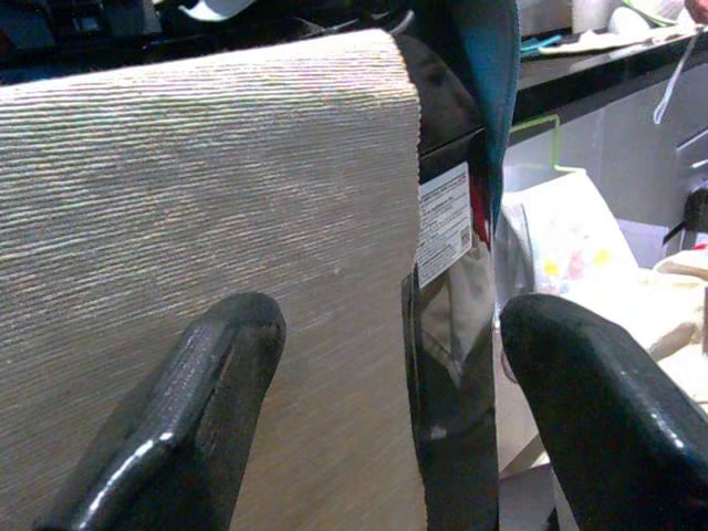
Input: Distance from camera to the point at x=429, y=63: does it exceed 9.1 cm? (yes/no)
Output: Yes.
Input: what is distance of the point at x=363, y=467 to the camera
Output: 20.3 cm.
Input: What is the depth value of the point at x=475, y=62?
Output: 23.8 cm.
